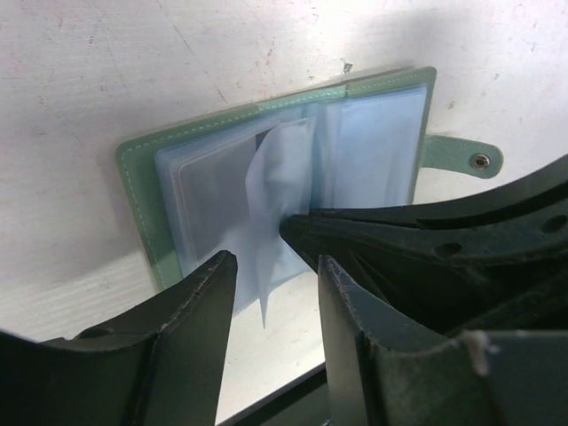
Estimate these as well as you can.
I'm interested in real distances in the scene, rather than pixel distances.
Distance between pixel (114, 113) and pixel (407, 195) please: About 6.8 in, straight-line.
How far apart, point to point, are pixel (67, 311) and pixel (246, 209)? They're about 3.2 in apart.
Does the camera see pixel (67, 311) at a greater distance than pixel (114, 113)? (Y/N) Y
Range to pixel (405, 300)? Approximately 6.3 in.
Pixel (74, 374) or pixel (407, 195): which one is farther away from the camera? The more distant is pixel (407, 195).
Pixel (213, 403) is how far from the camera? It's roughly 4.4 in from the lens.
